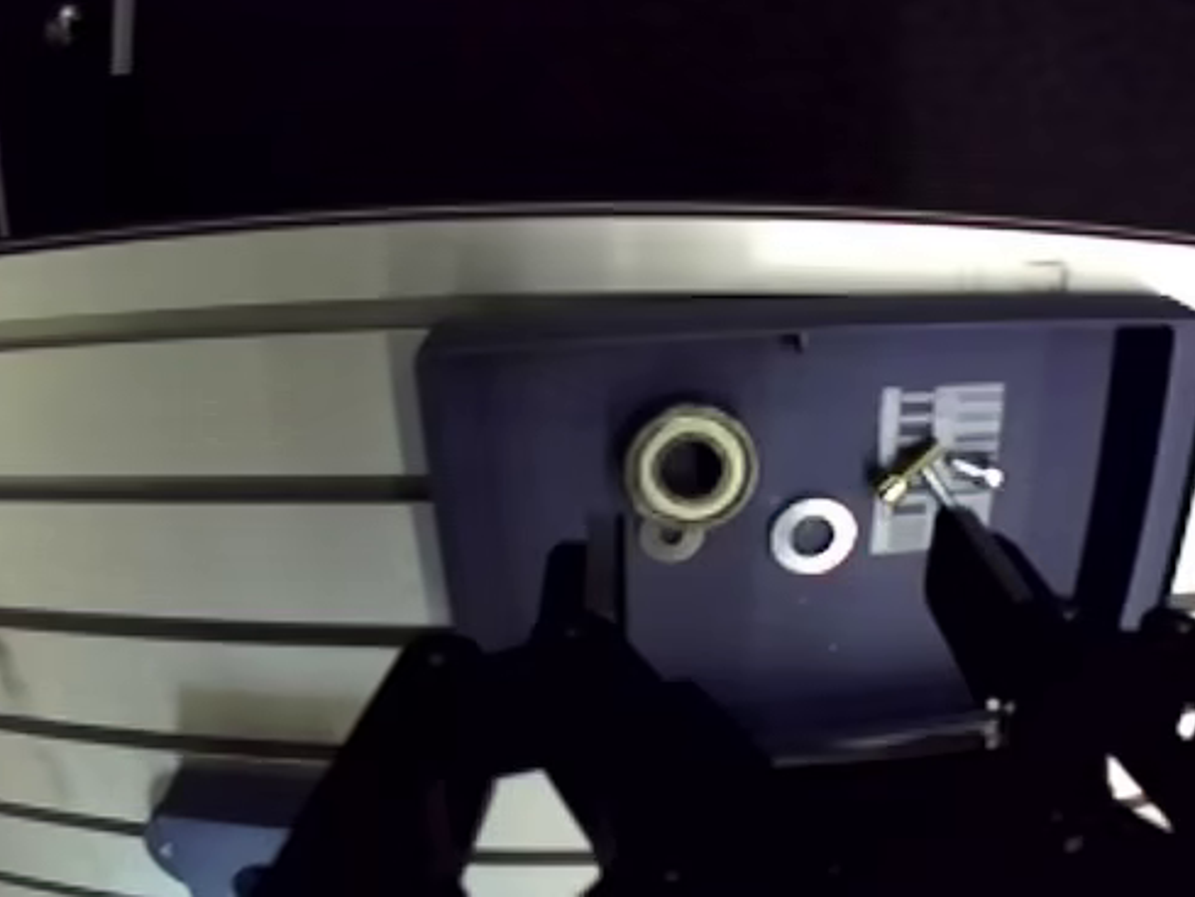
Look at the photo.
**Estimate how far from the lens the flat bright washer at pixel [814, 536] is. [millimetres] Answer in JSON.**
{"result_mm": 258}

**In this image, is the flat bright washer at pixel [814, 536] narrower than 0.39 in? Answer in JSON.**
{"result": false}

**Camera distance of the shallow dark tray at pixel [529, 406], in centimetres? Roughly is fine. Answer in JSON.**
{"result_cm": 24}

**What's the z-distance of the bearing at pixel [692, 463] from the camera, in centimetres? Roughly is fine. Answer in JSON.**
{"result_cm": 25}

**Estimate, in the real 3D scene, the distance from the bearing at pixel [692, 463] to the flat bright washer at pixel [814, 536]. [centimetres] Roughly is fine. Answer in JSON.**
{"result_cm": 4}

